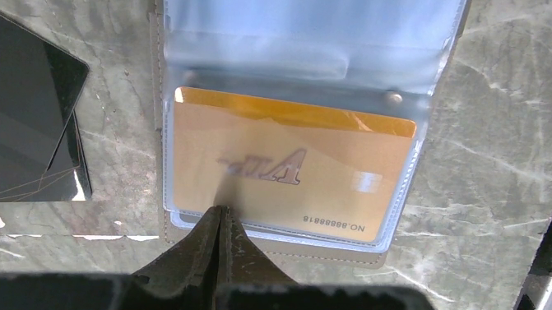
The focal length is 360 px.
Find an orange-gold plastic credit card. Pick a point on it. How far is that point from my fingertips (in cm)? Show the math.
Where the fingertips would meet: pixel (222, 214), depth: about 14.9 cm
Orange-gold plastic credit card: pixel (297, 162), depth: about 13.3 cm
Ahead = object depth - fingertip depth = 13.3 - 14.9 = -1.6 cm
Right of the fingertips: about 2.9 cm
Down from the fingertips: about -2.1 cm
Total distance = sqrt(ahead^2 + right^2 + down^2) = sqrt((-1.6)^2 + 2.9^2 + (-2.1)^2) = 3.9 cm
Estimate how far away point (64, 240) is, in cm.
17.5
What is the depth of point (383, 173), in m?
0.131
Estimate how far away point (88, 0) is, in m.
0.125
